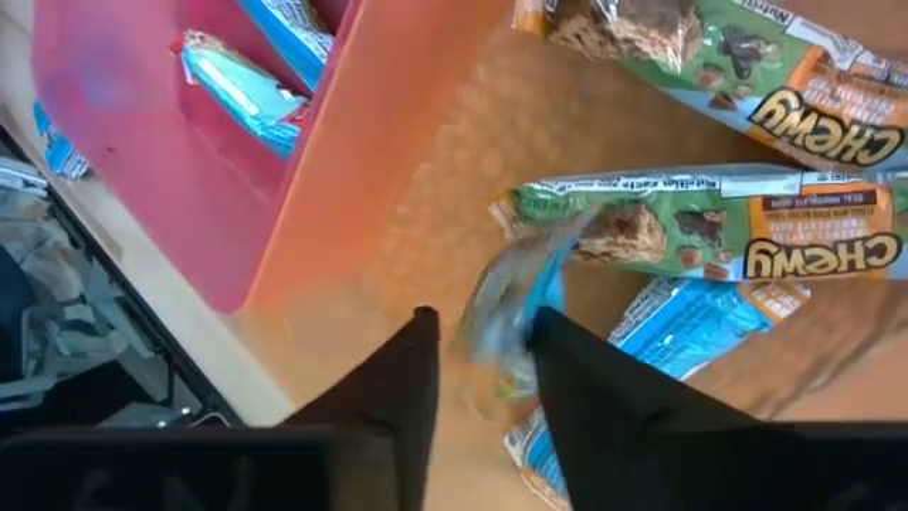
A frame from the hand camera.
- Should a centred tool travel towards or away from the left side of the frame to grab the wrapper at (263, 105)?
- Towards
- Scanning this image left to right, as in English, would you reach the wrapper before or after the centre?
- Before
